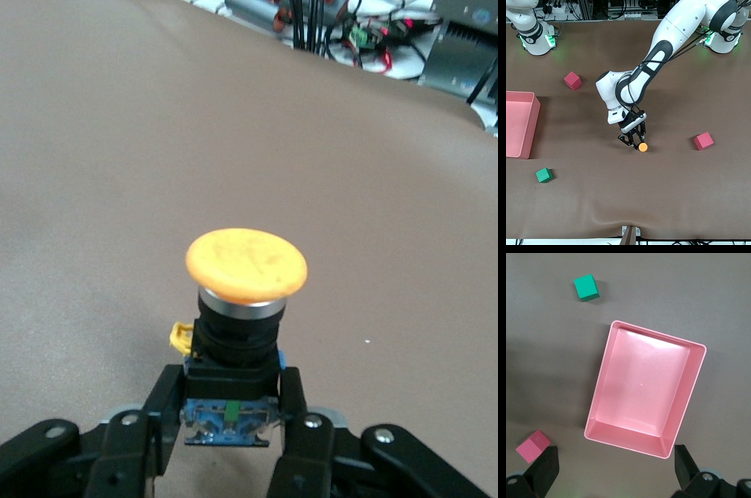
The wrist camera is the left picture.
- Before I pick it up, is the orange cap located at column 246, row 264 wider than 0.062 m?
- no
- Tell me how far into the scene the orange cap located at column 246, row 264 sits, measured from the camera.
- 117 mm
